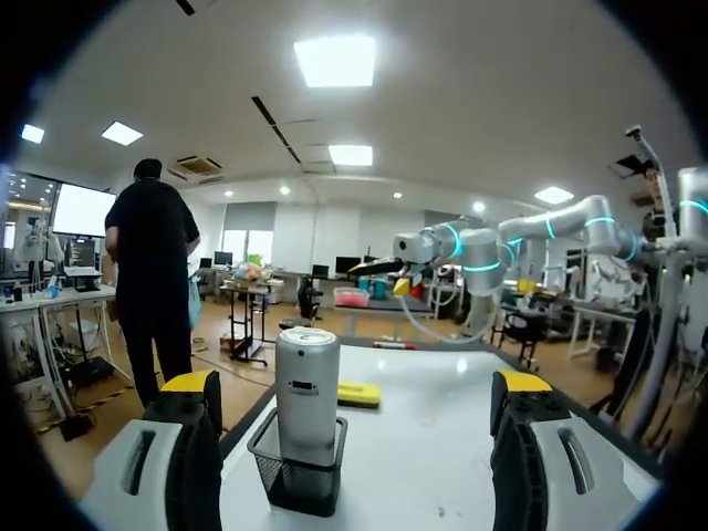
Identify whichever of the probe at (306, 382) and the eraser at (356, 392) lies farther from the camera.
the eraser
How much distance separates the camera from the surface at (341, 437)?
17 centimetres
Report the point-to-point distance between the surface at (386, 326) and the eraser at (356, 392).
343 centimetres
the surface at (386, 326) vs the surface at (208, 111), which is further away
the surface at (386, 326)
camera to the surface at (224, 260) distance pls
474 centimetres
